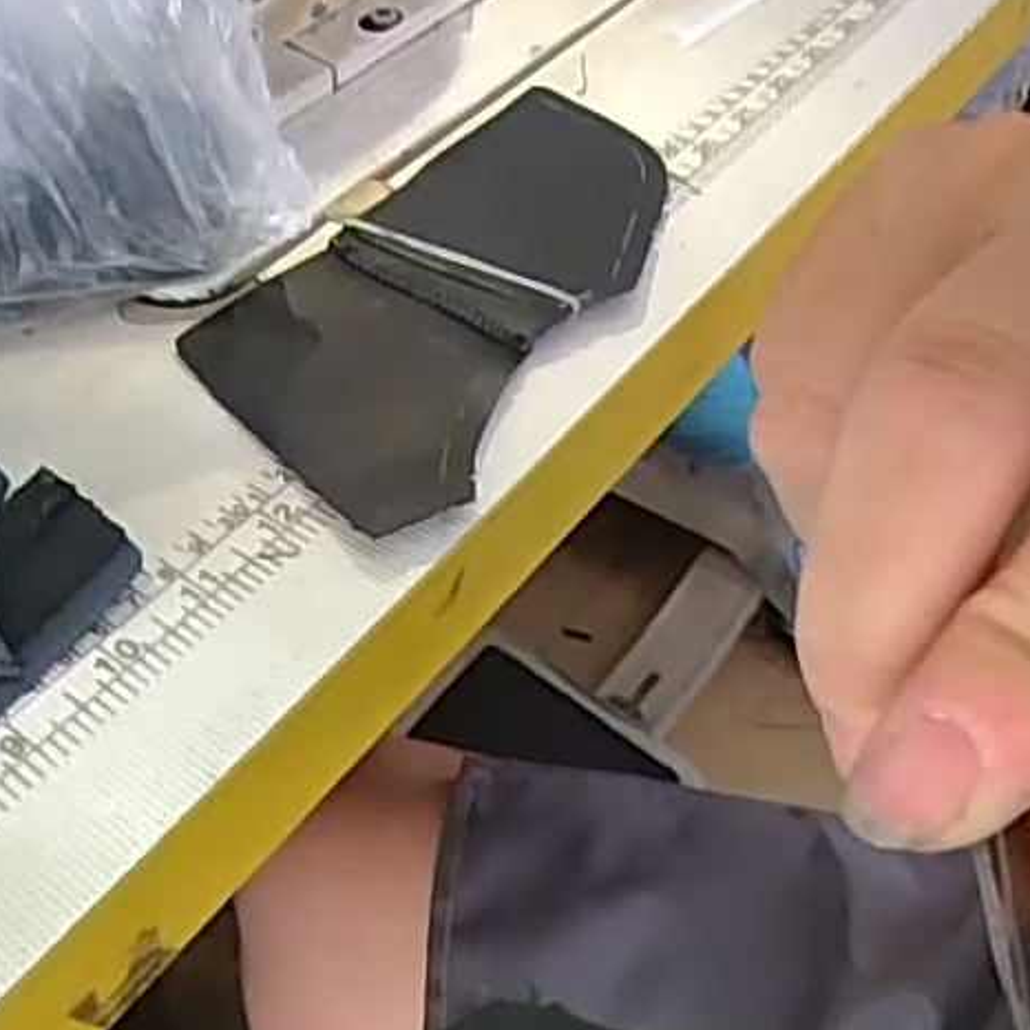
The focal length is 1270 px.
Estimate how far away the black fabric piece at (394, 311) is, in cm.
36.6
